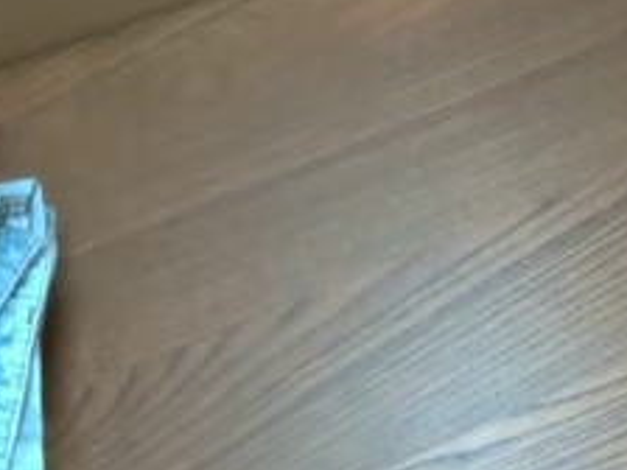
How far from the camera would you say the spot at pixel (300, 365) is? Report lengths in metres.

0.583 metres

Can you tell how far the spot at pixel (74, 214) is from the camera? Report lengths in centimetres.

63.6 centimetres

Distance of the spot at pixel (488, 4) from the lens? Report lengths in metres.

0.678 metres

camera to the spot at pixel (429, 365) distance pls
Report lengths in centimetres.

57.6 centimetres

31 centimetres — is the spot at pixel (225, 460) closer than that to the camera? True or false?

False

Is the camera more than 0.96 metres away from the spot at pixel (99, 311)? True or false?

False

